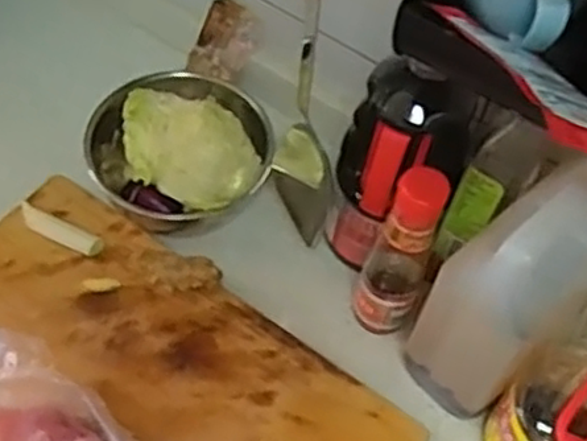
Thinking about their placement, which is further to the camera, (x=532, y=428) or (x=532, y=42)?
(x=532, y=428)

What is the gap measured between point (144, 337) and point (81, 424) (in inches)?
3.98

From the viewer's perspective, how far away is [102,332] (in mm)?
681

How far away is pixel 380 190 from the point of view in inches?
25.62

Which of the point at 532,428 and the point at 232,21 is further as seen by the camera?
the point at 232,21

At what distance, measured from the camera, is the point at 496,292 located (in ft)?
1.766

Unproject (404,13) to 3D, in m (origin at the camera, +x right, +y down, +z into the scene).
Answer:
(0.062, -0.116, 0.468)

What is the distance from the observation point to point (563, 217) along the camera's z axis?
1.754 ft

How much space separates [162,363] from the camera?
675 millimetres

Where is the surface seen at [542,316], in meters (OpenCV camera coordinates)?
(0.168, 0.065, 0.571)

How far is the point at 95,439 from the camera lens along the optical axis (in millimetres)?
603

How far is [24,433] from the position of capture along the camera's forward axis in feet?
1.968

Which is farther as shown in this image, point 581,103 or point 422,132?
point 422,132

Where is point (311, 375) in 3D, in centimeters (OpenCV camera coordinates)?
(1.5, 12.6, 67.9)

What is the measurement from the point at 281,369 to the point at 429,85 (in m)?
0.256

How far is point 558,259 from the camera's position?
21.68 inches

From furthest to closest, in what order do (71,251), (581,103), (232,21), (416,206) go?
(232,21), (71,251), (416,206), (581,103)

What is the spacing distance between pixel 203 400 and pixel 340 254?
177 millimetres

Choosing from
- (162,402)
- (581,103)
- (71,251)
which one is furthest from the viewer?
(71,251)

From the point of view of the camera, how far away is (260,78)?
32.62 inches

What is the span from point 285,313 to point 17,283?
235mm

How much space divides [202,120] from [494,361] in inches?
11.82

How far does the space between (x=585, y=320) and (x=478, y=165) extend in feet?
0.451
